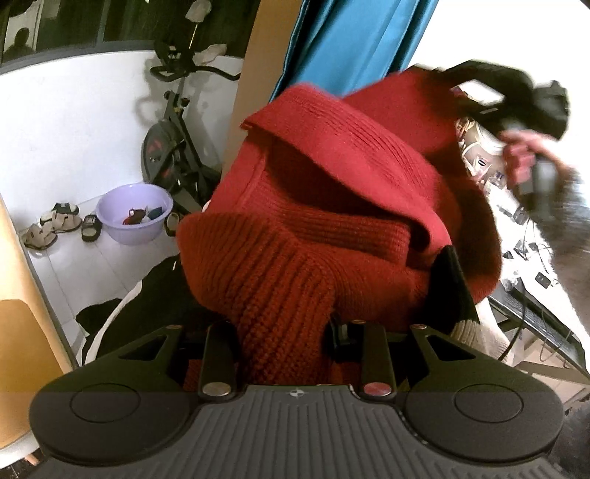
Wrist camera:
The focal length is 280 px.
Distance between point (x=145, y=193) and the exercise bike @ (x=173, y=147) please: 0.36 m.
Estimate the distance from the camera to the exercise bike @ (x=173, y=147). 1.39 m.
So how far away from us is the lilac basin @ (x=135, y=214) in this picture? 1.44 m.
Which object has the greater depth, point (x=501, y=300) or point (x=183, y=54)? Point (x=183, y=54).
